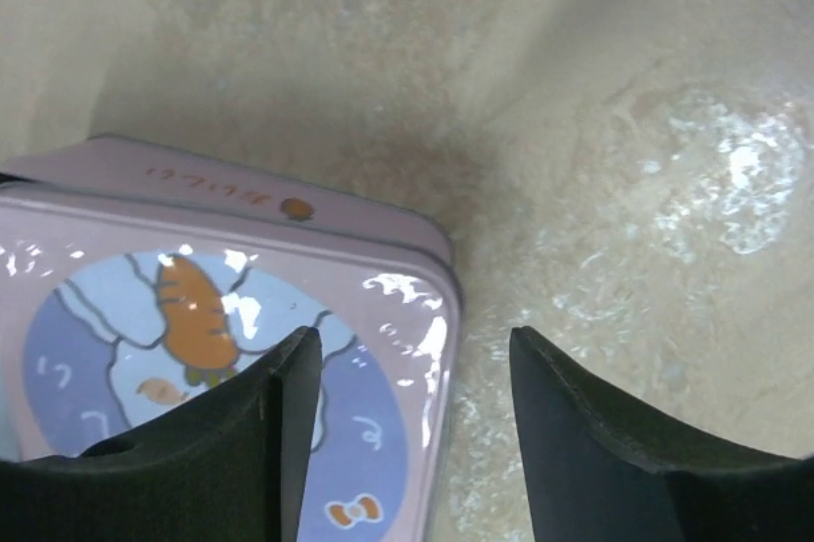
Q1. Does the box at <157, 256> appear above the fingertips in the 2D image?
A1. yes

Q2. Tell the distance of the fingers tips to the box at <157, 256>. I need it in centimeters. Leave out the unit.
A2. 10.7

